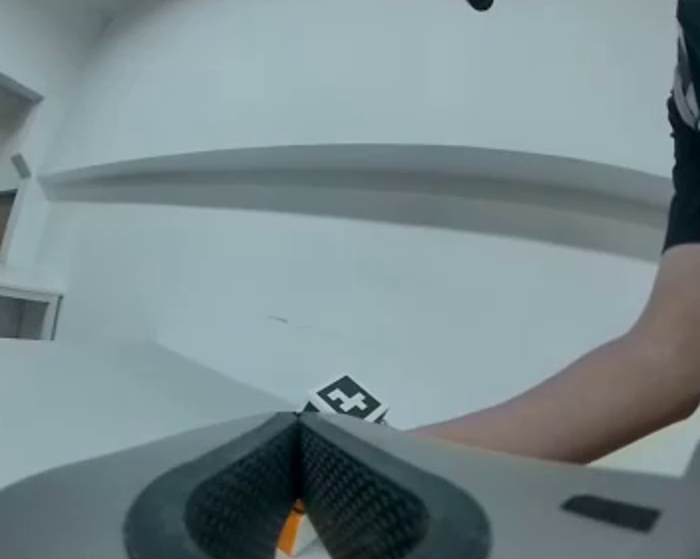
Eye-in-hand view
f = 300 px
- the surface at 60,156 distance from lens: 1.325 metres
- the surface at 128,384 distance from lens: 0.604 metres
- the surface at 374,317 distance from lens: 0.828 metres
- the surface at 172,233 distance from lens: 1.083 metres
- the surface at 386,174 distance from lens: 0.871 metres
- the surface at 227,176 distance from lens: 1.039 metres
